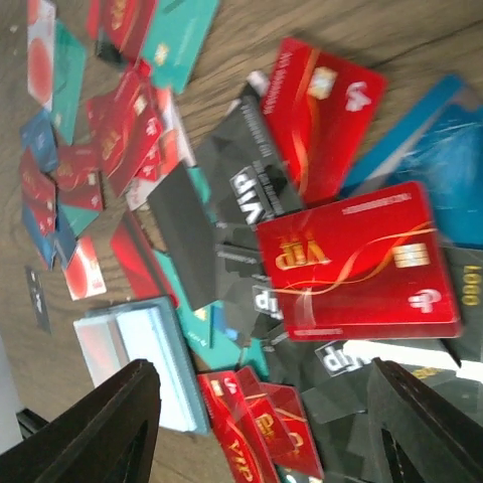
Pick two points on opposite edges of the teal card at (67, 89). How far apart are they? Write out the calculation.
Physical size ≈ 8.6 cm
Edges: (65, 140), (71, 34)
Size in the image = sqrt((71 - 65)^2 + (140 - 34)^2) = 106 px
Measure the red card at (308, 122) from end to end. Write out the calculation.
Physical size ≈ 5.2 cm
Edges: (288, 172), (337, 57)
Size in the image = sqrt((337 - 288)^2 + (172 - 57)^2) = 125 px
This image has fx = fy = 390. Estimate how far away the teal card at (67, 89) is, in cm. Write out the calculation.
Depth = focal length * physical size / size in the image = 390 * 8.6 / 106 = 31.6 cm
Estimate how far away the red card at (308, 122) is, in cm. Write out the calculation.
Depth = focal length * physical size / size in the image = 390 * 5.2 / 125 = 16.2 cm
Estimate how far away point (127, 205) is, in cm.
29.6
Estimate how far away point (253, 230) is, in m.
0.205
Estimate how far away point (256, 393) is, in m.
0.235
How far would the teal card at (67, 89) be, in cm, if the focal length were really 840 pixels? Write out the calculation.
Depth = focal length * physical size / size in the image = 840 * 8.6 / 106 = 68.2 cm
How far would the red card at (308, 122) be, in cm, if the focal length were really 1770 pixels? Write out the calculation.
Depth = focal length * physical size / size in the image = 1770 * 5.2 / 125 = 73.6 cm
